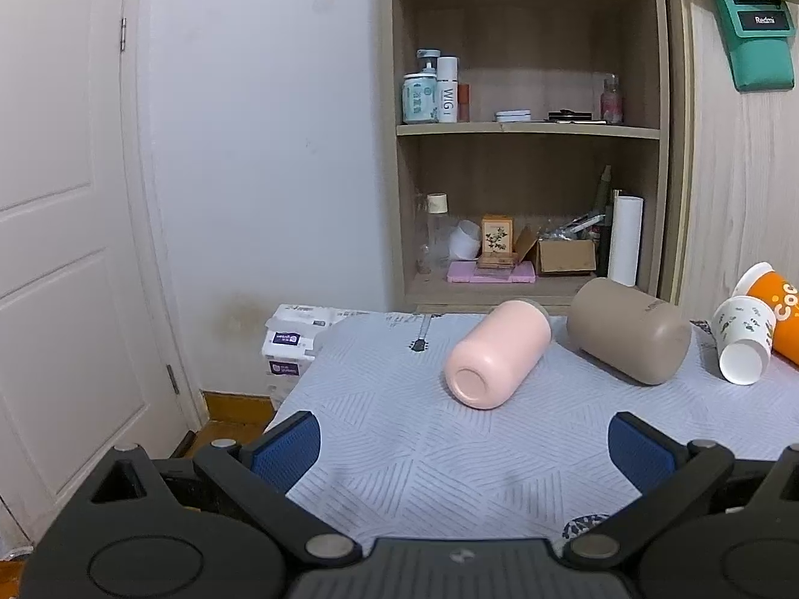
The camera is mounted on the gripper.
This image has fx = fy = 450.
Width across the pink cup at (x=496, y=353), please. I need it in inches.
About 2.4 inches.
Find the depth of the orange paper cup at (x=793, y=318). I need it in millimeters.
About 391 millimeters.
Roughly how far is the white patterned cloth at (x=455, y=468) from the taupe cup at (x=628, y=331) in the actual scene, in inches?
About 7.6 inches.
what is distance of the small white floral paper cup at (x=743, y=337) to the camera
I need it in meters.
About 0.364 meters.
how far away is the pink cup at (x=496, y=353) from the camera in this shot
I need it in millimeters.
About 352 millimeters.
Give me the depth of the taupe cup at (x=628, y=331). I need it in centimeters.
About 37.8 centimeters.
